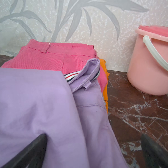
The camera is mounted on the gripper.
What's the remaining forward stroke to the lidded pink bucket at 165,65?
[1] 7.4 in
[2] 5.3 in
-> 1
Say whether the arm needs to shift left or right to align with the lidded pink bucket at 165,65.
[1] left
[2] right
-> 2
